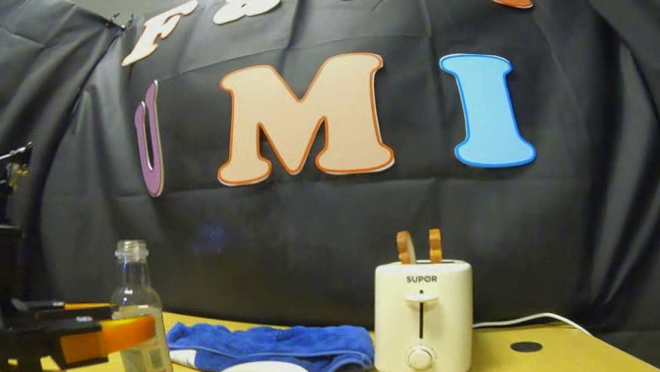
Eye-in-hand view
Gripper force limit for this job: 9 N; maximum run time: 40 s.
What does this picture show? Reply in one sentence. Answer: A yellowish tabletop holds a toaster with bread sticking out, a blue cloth and a clear bottle, in front of a black cloth backdrop decorated with large colourful letters.
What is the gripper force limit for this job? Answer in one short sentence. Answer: The gripper force limit is 9 N.
Is it the case that pixel column 261, row 143 lies farther from the camera than pixel column 368, row 345? (yes/no) Answer: yes
Distance of the white toaster at column 422, row 321 from the lens? Answer in a sentence. Answer: It's 12.2 inches away.
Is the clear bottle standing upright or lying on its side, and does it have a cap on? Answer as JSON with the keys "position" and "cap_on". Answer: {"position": "upright", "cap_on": false}
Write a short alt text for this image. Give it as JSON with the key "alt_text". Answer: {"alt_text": "White toaster with bread in its slots on a table beside a blue cloth and a clear bottle, with big letters on a black backdrop behind"}
